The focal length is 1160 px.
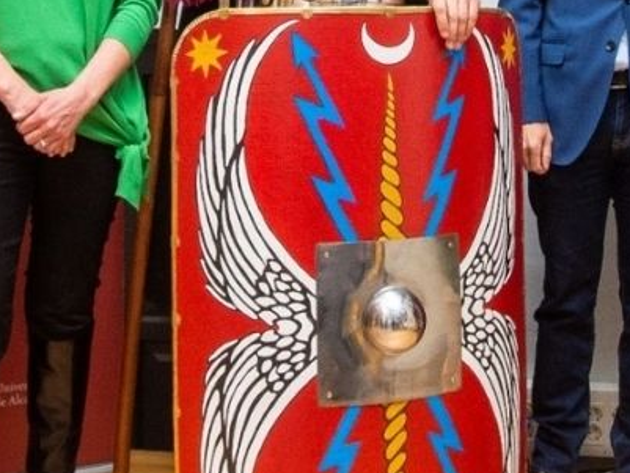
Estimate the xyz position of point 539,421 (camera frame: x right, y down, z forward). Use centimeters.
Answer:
(48, 39, 246)

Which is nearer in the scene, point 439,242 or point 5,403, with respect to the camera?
point 439,242

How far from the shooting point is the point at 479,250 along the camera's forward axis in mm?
1886

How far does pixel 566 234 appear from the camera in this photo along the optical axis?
2.31m

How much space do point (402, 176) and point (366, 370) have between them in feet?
1.00

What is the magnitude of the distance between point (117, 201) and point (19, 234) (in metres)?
0.32

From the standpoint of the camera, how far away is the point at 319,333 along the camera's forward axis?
1.81 metres

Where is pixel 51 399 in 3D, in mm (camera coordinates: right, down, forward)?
(-468, 290, 2155)

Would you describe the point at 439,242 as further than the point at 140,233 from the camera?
No

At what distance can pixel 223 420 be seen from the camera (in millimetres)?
1853

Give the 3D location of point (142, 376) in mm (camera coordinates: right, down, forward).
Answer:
(-405, 329, 2838)

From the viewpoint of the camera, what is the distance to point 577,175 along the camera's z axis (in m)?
2.26

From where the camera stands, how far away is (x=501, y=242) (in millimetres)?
1935

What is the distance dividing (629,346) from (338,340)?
32.4 inches

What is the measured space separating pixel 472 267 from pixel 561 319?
563 millimetres

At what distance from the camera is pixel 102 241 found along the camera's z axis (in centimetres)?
209

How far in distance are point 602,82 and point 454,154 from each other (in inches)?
19.6

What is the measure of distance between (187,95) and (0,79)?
300mm

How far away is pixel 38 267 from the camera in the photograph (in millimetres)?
2086

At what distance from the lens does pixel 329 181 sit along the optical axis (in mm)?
1792
